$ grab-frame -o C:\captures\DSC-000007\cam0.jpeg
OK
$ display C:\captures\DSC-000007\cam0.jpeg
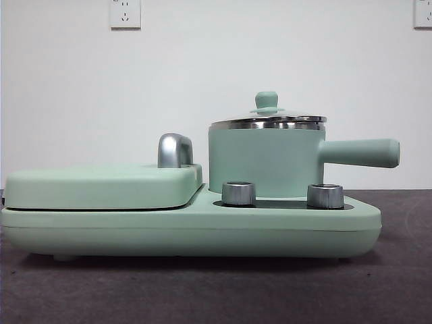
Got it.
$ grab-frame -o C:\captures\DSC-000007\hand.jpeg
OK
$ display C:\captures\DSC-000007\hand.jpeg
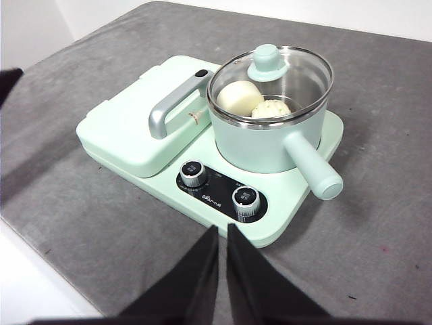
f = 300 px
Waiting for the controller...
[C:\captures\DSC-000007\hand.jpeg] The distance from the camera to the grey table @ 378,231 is 15.3 inches.
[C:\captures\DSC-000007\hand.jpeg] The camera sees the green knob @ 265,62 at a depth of 14.0 inches.
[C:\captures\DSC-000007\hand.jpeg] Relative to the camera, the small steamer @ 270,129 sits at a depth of 13.7 inches.
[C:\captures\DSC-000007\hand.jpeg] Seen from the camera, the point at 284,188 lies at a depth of 15.2 inches.
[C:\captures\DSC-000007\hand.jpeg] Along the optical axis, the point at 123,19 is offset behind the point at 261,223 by 24.5 inches.
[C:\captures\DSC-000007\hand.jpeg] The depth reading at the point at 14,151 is 23.3 inches.
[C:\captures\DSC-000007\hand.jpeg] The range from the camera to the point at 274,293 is 2.9 inches.
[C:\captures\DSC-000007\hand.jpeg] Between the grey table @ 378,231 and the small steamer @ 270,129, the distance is 7.7 inches.
